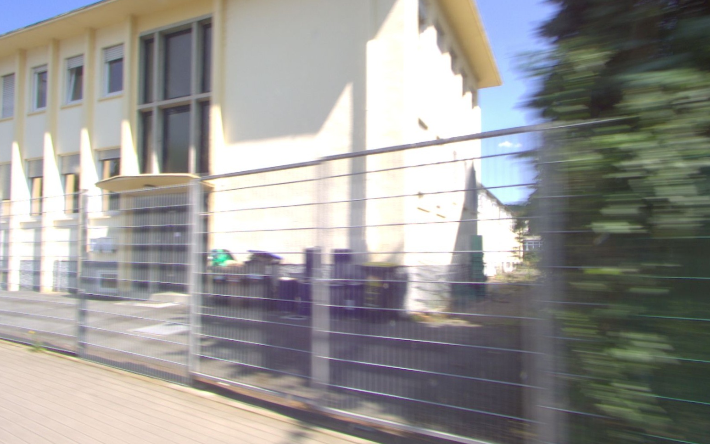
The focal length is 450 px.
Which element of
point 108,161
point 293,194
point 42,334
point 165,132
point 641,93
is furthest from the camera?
point 108,161

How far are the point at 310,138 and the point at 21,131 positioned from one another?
33.4 feet

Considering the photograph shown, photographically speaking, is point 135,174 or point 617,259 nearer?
point 617,259

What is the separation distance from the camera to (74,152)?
12967mm

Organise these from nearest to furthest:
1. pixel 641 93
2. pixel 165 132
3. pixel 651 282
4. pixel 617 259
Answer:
pixel 651 282 → pixel 617 259 → pixel 641 93 → pixel 165 132

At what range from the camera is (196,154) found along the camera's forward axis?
10962 mm

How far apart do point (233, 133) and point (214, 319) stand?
4.35 metres

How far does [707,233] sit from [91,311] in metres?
6.20

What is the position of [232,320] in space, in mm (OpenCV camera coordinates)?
(-2230, 1727, 8180)

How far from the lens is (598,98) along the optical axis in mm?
3396

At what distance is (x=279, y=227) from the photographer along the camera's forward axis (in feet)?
32.1

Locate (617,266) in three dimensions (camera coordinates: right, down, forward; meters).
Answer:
(1.47, 0.24, 2.51)

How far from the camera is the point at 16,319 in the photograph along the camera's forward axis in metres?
6.61

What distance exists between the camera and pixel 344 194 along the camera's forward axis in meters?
9.16

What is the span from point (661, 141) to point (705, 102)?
0.54 metres

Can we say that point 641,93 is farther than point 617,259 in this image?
Yes

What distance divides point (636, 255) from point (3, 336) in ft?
27.6

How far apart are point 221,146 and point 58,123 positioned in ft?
20.7

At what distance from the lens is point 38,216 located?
1363cm

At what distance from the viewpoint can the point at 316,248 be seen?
8.85 m

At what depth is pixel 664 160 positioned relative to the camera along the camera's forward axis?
2.39 meters

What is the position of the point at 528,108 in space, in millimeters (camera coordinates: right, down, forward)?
(1500, -941, 3938)

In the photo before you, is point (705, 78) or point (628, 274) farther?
point (705, 78)
